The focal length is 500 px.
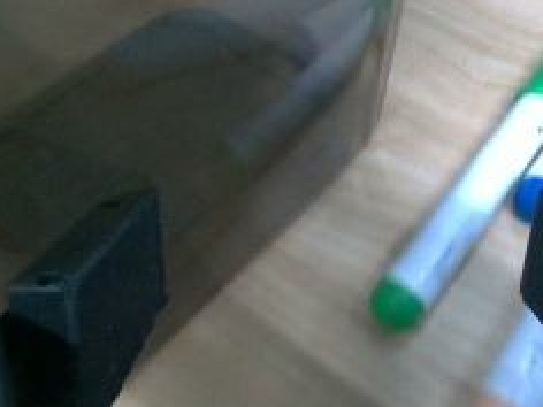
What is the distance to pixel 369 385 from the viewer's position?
0.134 meters

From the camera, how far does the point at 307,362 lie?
0.140m

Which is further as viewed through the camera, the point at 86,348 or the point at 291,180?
the point at 291,180

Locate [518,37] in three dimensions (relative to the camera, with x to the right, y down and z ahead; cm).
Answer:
(9.8, -6.6, 19.2)

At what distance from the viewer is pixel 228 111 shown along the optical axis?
0.113 meters

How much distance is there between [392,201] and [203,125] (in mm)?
78

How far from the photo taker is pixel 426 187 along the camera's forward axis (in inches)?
6.43

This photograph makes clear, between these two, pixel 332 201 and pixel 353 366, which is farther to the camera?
pixel 332 201

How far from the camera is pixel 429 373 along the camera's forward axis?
0.439ft

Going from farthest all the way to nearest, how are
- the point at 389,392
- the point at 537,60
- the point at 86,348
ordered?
the point at 537,60 → the point at 389,392 → the point at 86,348

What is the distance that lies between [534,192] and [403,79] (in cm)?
7.0

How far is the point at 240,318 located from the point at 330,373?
0.031 metres

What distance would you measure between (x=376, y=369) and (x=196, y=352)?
0.168ft

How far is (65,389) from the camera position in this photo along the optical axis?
66 millimetres

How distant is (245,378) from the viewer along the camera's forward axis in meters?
0.140

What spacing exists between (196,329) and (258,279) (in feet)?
0.077

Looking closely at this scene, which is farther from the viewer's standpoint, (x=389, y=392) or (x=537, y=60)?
(x=537, y=60)

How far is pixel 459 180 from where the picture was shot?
151mm

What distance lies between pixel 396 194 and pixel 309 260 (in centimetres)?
3.7

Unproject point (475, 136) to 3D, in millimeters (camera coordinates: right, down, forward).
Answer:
(71, -23, 171)

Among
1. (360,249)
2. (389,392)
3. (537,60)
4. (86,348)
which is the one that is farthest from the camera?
(537,60)

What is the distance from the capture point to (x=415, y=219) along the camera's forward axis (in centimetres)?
15.8

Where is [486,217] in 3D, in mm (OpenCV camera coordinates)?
(63, 4, 144)
